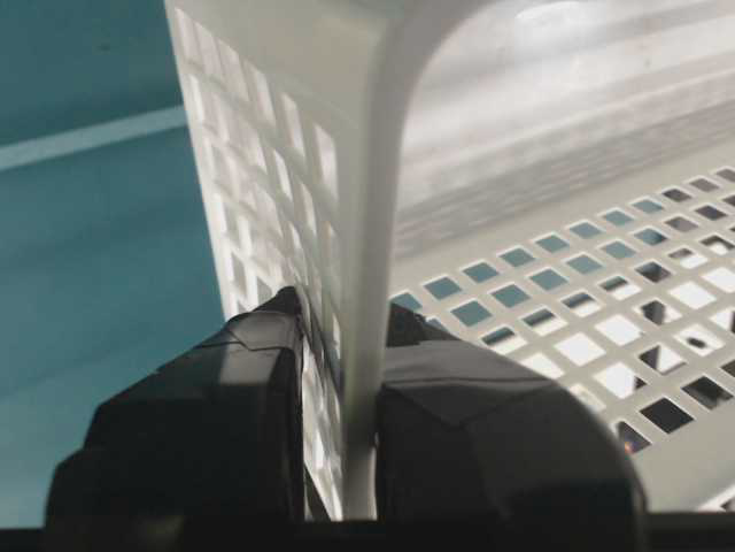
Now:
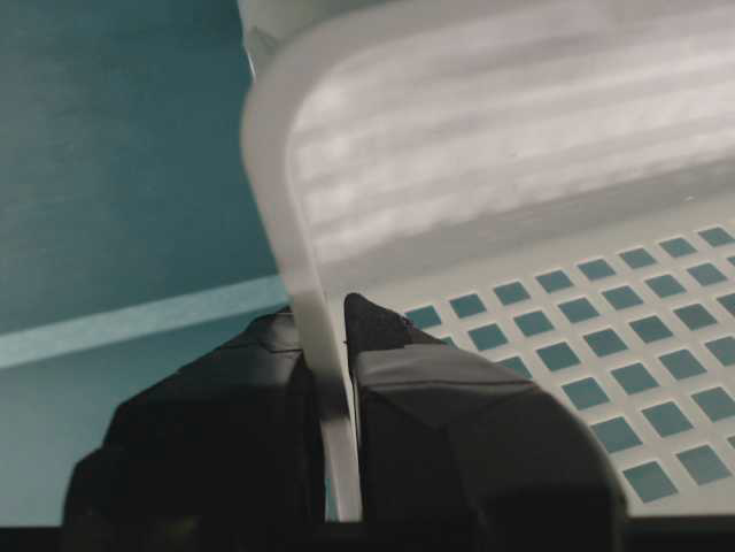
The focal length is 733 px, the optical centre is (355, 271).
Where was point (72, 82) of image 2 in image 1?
out of view
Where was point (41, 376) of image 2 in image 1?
out of view
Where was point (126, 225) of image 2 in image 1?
out of view
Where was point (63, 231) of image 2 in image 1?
out of view
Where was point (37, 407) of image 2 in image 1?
out of view
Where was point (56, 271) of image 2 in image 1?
out of view
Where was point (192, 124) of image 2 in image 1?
out of view
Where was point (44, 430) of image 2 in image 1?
out of view
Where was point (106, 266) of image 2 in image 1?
out of view
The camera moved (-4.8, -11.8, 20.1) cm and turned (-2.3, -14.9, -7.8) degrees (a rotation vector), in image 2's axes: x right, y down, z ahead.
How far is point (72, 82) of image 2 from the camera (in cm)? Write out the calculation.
In image 1: out of view, so can't triangulate
Depth by eye ~ 22.7 cm
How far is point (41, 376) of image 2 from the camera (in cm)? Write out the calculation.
In image 1: out of view, so can't triangulate
Depth by eye ~ 26.8 cm
